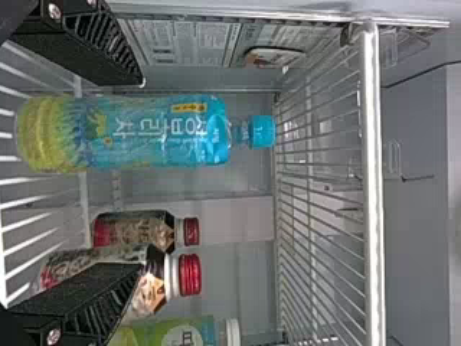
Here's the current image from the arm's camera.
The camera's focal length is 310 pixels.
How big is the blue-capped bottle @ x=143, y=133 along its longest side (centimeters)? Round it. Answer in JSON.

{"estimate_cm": 20}

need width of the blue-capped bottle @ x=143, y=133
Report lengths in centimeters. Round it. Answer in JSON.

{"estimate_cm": 6}

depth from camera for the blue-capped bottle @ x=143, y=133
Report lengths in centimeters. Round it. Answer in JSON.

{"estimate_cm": 25}

